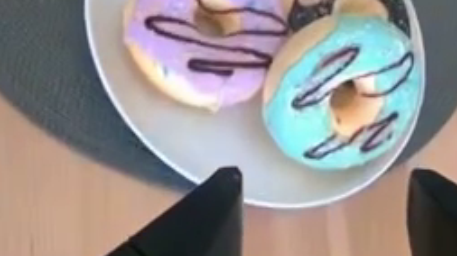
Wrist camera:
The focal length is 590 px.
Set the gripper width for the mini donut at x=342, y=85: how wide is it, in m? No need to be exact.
Approximately 0.08m
